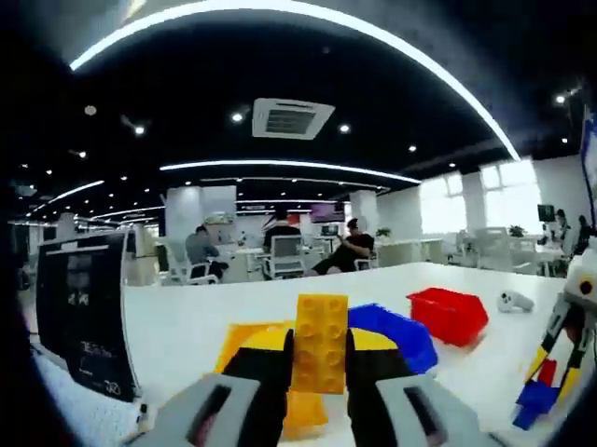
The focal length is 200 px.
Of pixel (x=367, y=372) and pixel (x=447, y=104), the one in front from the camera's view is pixel (x=367, y=372).
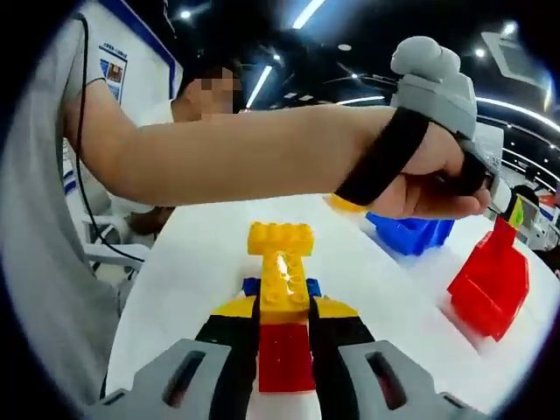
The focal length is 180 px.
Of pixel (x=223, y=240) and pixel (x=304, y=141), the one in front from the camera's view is pixel (x=304, y=141).
